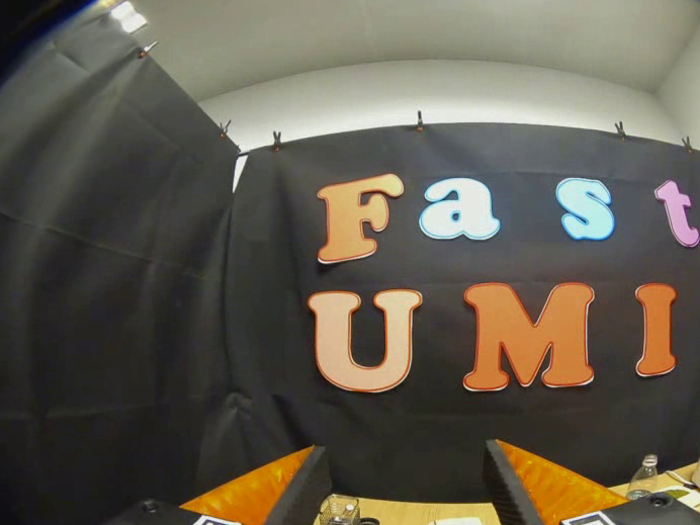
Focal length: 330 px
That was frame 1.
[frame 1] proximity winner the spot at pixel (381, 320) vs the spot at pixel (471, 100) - the spot at pixel (381, 320)
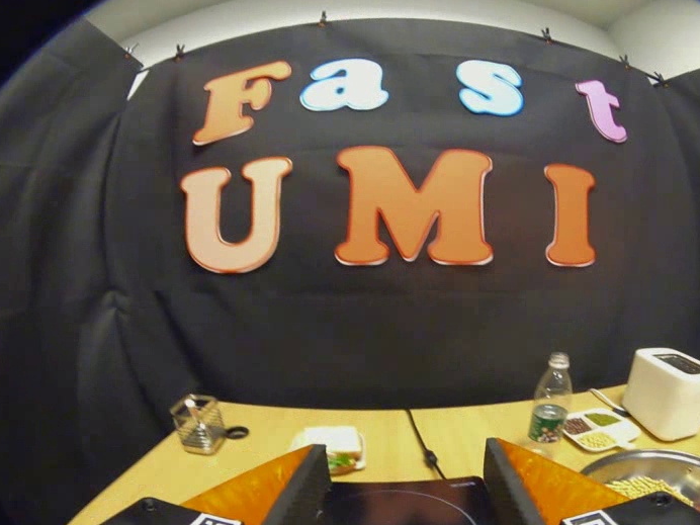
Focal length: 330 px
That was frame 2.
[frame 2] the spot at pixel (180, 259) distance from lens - 0.869 meters
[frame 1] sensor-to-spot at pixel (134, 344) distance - 0.618 meters
